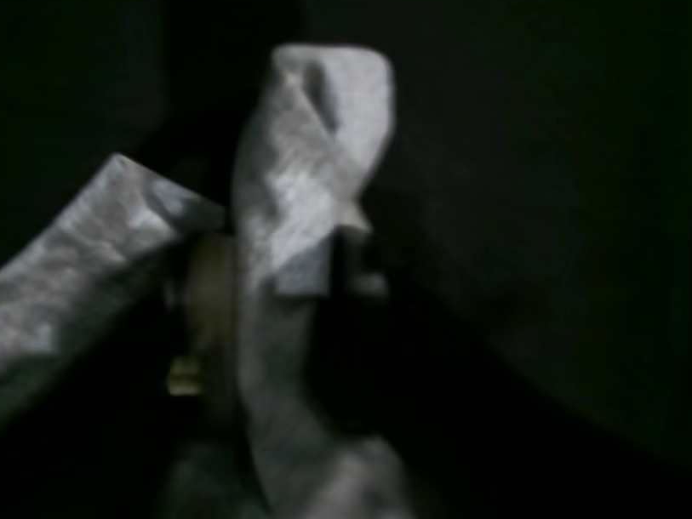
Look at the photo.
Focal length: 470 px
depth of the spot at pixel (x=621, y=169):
160 millimetres.
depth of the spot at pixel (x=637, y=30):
161 millimetres.
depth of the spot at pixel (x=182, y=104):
108 millimetres.
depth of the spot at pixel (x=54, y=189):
95 millimetres.
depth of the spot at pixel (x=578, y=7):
152 millimetres.
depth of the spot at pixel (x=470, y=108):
138 millimetres.
